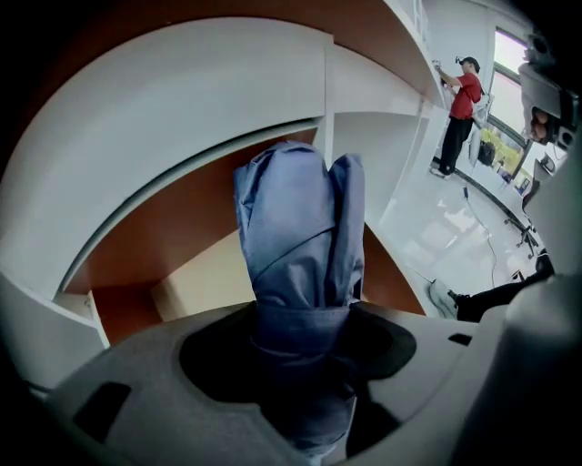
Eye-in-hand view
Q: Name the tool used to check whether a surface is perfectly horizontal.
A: A spirit level
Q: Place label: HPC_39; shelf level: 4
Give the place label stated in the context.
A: HPC_39
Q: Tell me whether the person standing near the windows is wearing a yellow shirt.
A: No, the person standing near the windows is wearing a red shirt.
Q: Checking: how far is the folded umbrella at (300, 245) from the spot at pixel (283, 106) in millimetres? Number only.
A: 108
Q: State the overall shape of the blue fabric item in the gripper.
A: Long and narrow, like a bundle
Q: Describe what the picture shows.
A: A gripper holds a folded blue fabric item, which looks like an umbrella, in front of an open drawer in a bright room with people in the background.
